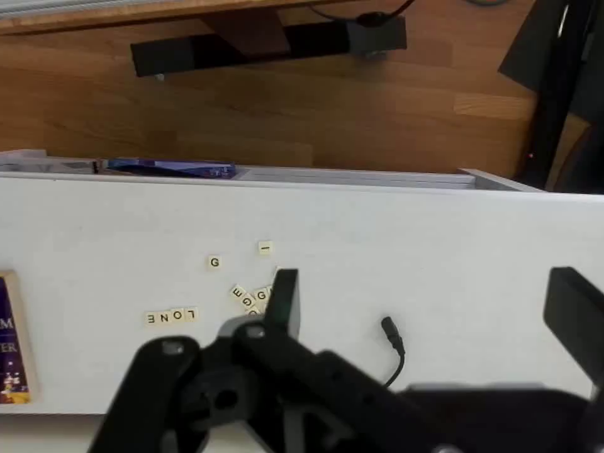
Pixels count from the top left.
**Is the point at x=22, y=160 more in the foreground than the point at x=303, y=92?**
Yep.

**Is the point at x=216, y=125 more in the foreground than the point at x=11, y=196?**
Nope.

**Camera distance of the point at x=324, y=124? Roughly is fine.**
Around 125 centimetres.

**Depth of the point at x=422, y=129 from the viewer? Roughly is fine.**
Around 122 centimetres.

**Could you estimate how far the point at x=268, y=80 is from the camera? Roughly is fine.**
Around 123 centimetres.

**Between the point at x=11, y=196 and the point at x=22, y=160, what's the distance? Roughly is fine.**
Around 41 centimetres.

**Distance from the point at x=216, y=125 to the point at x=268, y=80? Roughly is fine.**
Around 19 centimetres.

